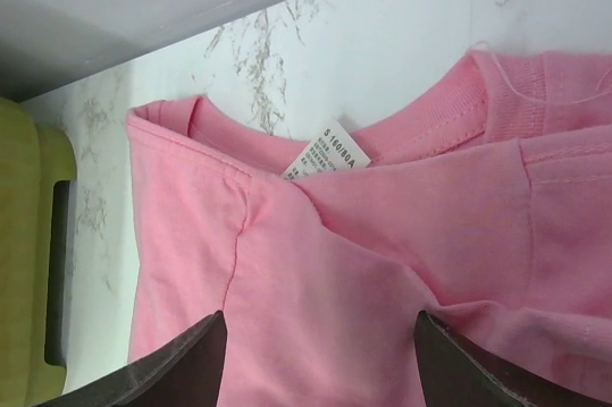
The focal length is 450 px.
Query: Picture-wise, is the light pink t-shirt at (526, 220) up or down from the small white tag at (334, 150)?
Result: Down.
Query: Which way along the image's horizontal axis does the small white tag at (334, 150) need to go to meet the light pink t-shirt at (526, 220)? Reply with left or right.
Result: Right.
